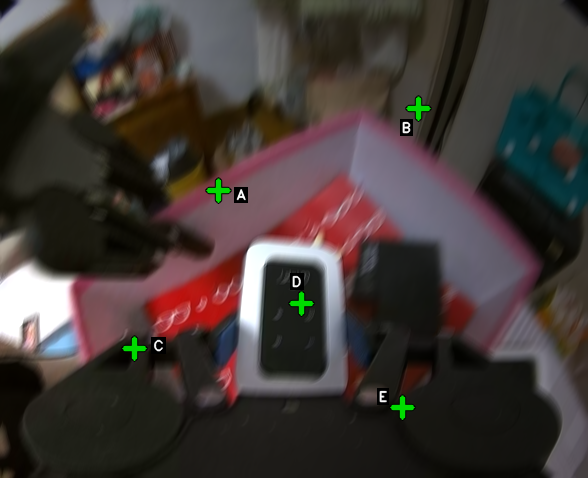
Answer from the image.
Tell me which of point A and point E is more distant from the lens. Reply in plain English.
Point A sits farther back.
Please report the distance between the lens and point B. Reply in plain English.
Point B sits about 911 mm away.
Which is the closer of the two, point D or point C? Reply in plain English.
Point C, it seems.
